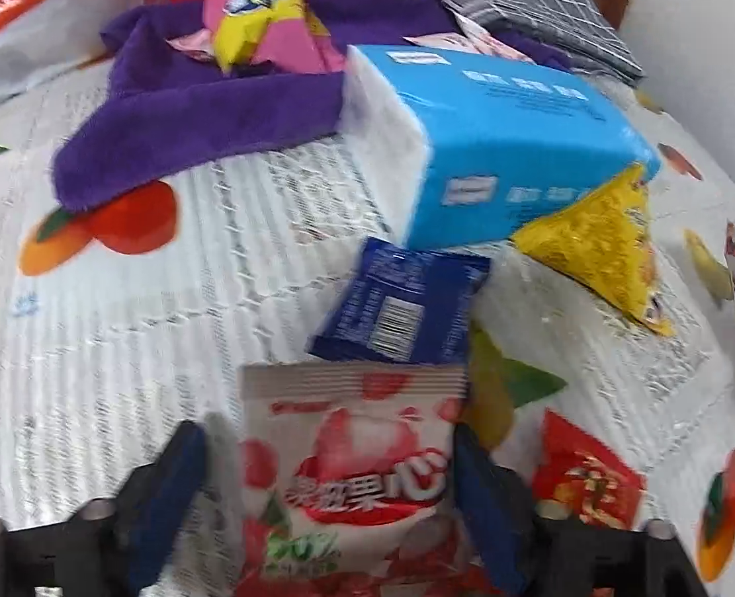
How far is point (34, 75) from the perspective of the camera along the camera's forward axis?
0.225 m

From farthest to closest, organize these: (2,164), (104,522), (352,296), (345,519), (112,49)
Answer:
1. (112,49)
2. (2,164)
3. (352,296)
4. (345,519)
5. (104,522)

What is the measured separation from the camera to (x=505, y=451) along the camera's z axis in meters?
0.125

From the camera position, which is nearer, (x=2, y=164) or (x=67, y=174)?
(x=67, y=174)

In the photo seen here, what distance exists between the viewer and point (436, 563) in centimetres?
8.7

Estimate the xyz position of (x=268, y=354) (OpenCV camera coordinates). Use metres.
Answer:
(-0.033, 0.019, 0.133)

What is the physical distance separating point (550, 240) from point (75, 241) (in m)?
0.211

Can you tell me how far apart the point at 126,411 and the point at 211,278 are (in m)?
0.060

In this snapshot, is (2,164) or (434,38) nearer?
(2,164)

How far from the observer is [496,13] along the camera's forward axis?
11.64 inches

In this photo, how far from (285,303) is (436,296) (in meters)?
0.054

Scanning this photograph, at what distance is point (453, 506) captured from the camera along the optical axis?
91 mm

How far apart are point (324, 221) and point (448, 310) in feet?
0.229

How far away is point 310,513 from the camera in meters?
0.085

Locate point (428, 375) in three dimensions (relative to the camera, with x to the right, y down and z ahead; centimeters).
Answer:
(1.5, 1.8, 9.6)

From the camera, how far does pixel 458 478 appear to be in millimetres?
92

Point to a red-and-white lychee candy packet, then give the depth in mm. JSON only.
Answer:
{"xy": [354, 499], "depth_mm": 87}

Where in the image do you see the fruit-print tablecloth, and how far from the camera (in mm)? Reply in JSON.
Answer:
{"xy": [0, 327], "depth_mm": 116}

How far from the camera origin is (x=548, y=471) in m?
0.108
